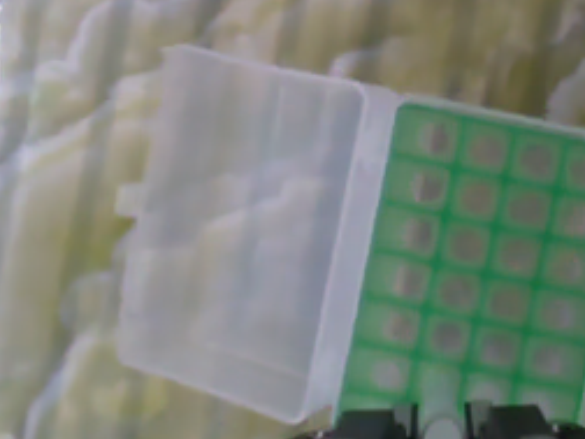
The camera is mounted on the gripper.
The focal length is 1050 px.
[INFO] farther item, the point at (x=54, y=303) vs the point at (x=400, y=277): point at (x=54, y=303)
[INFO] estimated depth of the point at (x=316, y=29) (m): 0.491
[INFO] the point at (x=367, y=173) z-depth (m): 0.489
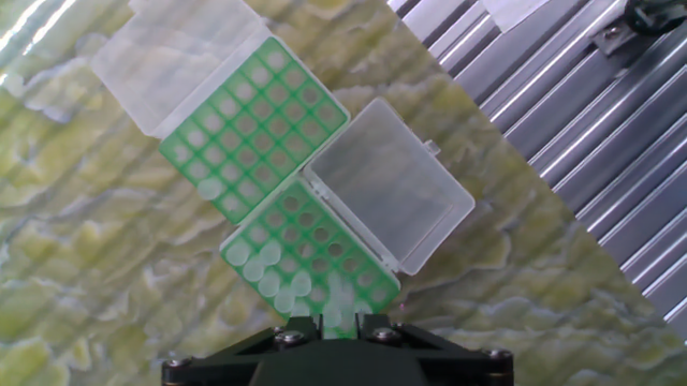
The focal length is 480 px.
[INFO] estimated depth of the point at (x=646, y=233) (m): 0.529
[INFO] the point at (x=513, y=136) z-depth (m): 0.511
